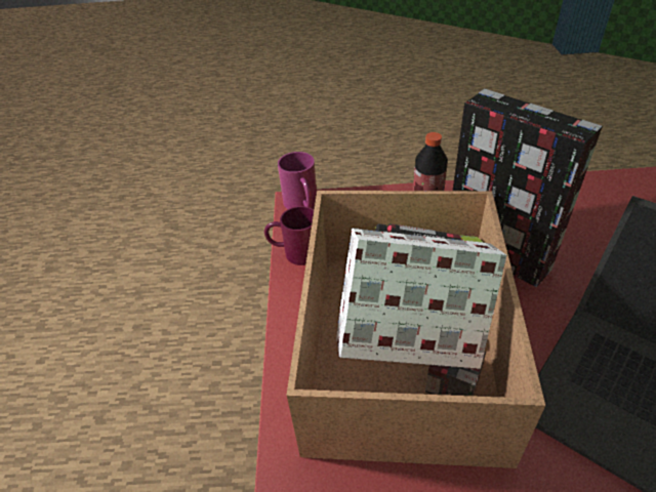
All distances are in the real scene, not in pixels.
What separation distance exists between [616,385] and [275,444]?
51.7cm

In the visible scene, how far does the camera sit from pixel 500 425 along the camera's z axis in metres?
0.624

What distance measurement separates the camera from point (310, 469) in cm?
71.6

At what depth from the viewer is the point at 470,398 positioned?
59.6 centimetres

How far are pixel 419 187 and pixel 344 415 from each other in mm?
558

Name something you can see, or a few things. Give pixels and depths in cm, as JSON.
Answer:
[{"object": "mug", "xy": [297, 181], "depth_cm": 107.0}, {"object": "box", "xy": [525, 173], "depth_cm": 81.6}, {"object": "bottle", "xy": [431, 165], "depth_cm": 100.7}]

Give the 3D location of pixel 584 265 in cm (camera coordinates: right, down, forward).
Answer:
(48.4, 3.8, 96.2)

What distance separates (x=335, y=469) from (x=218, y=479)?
96.4cm

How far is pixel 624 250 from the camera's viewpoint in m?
0.816

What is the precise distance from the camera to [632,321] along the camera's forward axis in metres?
0.821

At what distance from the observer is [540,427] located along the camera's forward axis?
2.397 feet

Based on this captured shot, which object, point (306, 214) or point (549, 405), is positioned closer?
point (549, 405)

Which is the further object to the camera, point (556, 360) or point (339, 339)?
point (556, 360)

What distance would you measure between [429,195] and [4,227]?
2.353 m

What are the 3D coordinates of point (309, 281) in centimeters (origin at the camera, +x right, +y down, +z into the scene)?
(-2.8, 5.2, 74.4)

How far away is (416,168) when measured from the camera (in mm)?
1033

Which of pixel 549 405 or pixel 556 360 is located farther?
pixel 556 360

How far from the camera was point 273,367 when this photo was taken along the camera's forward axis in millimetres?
841
